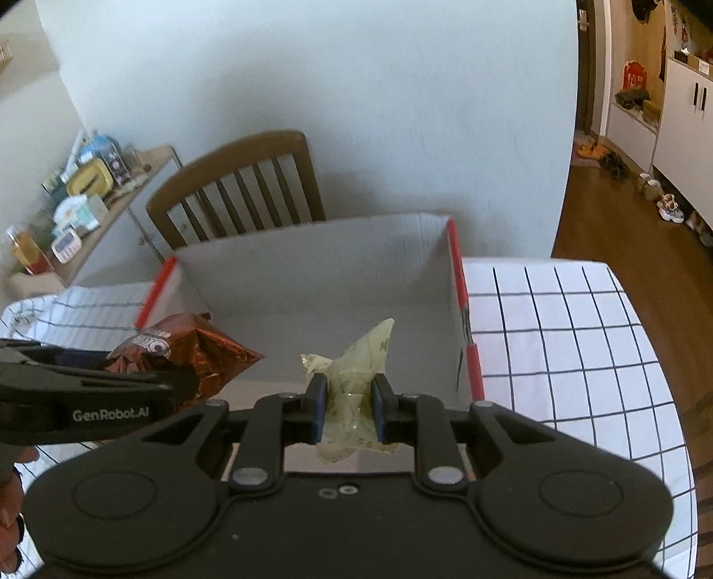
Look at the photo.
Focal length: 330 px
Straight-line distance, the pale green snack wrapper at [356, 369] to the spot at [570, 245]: 168.9 centimeters.
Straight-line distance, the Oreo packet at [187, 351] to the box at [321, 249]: 16.1 centimeters.
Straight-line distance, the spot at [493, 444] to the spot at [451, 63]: 94.4 centimeters.
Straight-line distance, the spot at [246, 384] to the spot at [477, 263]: 28.6 centimeters.
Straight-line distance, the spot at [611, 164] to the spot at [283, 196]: 223.1 centimeters.
